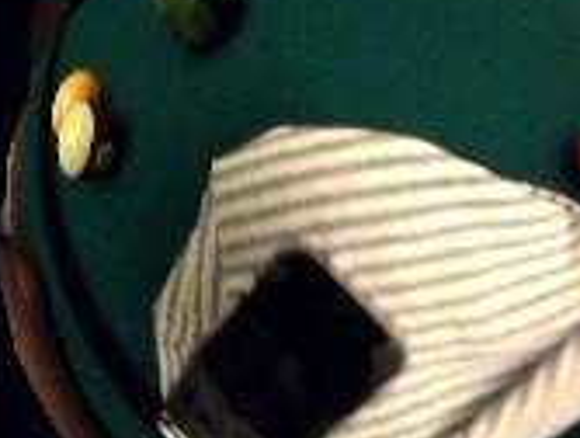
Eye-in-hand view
the spot at pixel column 397, row 293 distance from lens:
14.4 centimeters
lens-to-spot at pixel column 272, row 175 distance:
17.4 centimeters
the spot at pixel column 196, row 314 or the spot at pixel column 390, row 391 in front:
the spot at pixel column 390, row 391
